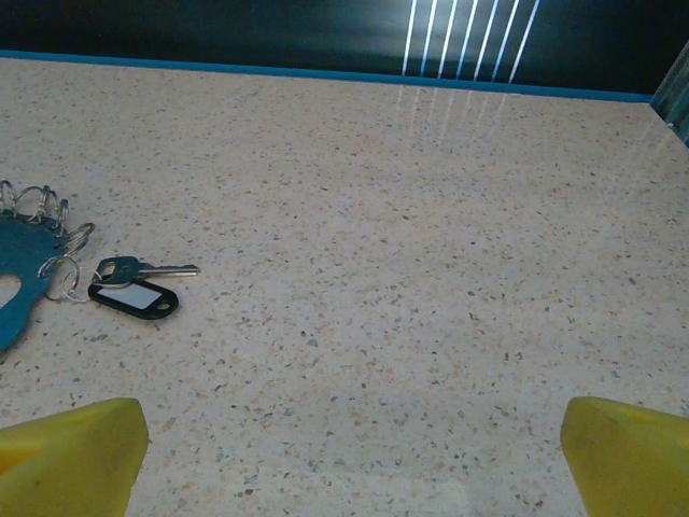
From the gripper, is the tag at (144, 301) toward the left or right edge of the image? left
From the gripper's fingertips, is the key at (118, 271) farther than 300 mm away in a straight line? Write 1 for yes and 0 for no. 0
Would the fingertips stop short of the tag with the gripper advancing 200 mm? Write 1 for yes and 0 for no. 0
